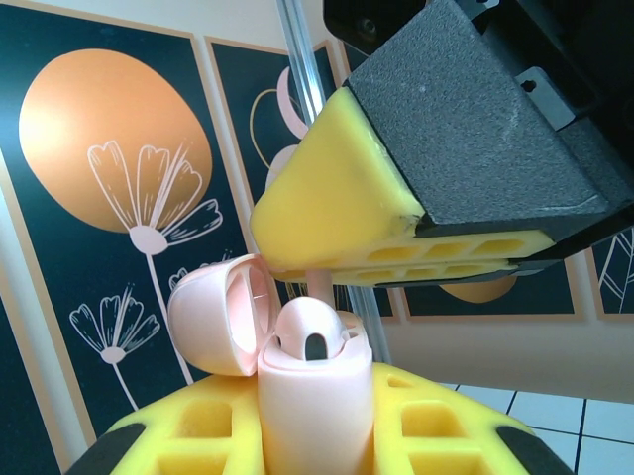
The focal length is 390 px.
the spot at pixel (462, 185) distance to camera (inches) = 3
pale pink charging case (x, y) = (310, 406)
